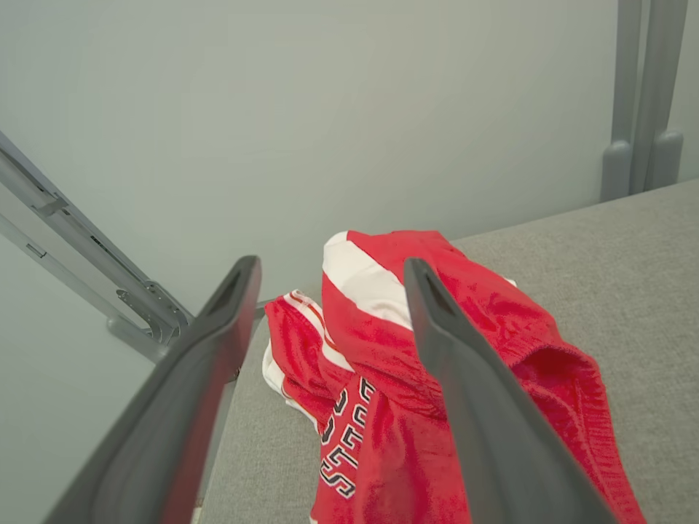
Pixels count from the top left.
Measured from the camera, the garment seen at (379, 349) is 0.201 meters away.
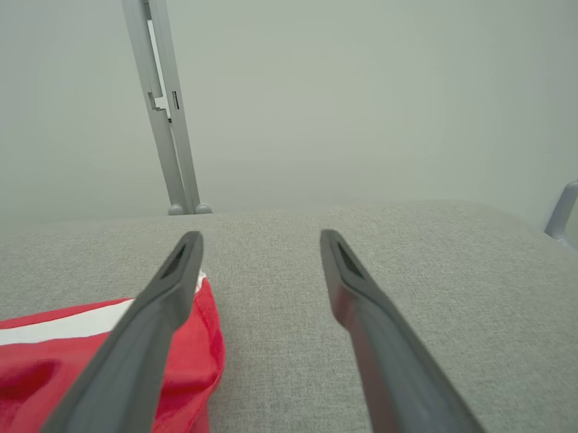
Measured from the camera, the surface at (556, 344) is 0.237 meters away.
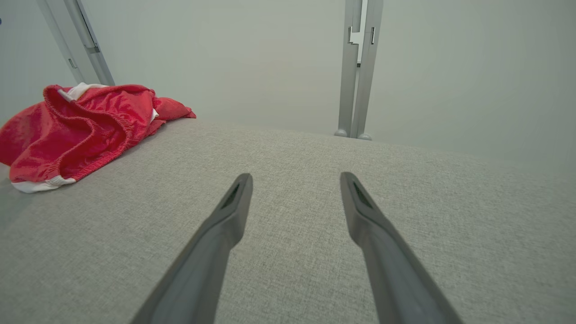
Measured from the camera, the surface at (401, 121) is 0.573 meters away.
